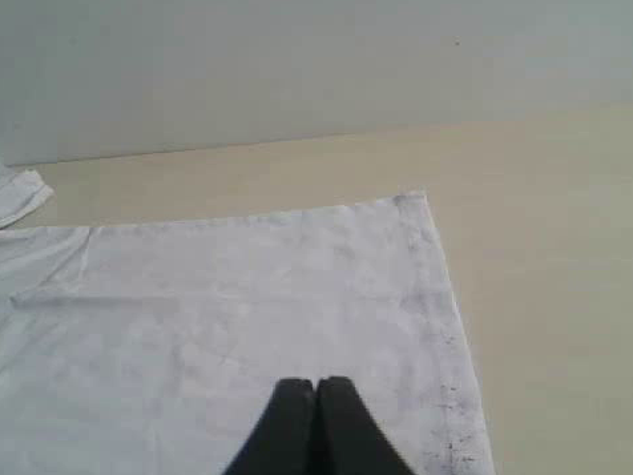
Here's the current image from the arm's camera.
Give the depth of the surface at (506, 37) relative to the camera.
24 inches
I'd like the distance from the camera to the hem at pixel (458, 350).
15 inches
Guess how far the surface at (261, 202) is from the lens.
23 inches
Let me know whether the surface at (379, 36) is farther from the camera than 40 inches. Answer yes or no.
no
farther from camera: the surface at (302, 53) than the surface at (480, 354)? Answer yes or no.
yes
